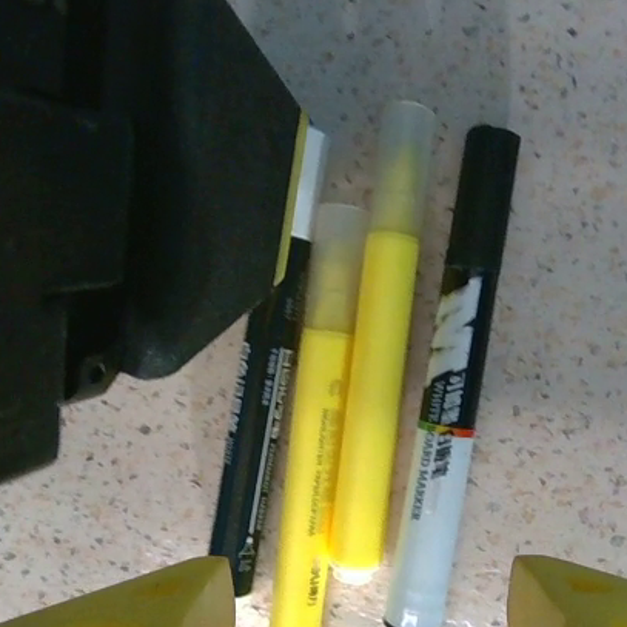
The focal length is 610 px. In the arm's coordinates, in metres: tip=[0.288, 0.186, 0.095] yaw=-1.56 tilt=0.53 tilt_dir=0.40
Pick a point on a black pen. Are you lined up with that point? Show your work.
Black pen: pixel (271, 338)
Spot straight below the gripper: (425, 499)
Offset right in the picture ≈ -0.043 m
Offset up in the picture ≈ 0.044 m
Picture right, in the arm's axes = (cos(yaw), sin(yaw)) = (cos(-1.56), sin(-1.56)) = (0.011, -1.000)
Picture up, in the arm's axes = (-sin(yaw), cos(yaw)) = (1.000, 0.011)
Move = offset right · picture right + offset up · picture up = -0.043 · (0.011, -1.000) + 0.044 · (1.000, 0.011) = (0.044, 0.043) m
New position = tip + move = (0.288, 0.186) + (0.044, 0.043) = (0.332, 0.229) m
Length of the move = √(0.044² + 0.043²) = 0.062 m
Lined up (within 0.02 m)? 0.062 ≥ 0.02, so no
